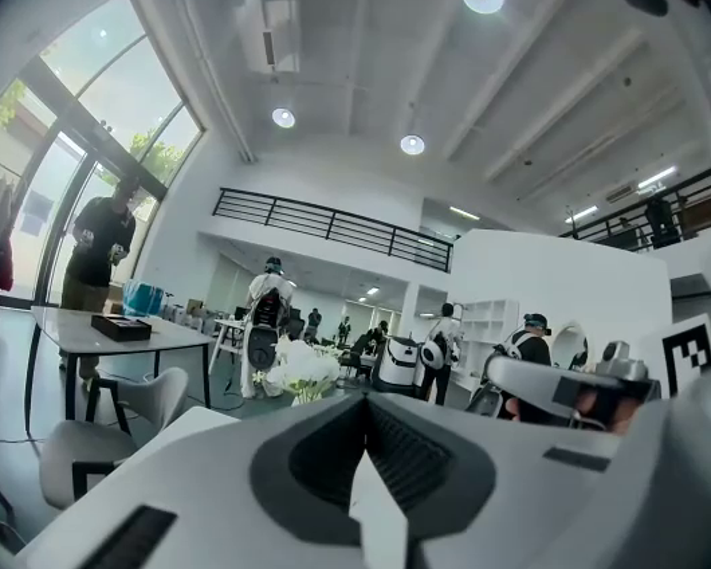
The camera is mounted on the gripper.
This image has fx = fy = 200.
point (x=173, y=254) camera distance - 353 cm
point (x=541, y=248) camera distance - 210 cm
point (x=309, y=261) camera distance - 455 cm
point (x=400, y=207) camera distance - 472 cm
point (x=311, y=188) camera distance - 466 cm
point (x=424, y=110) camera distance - 369 cm
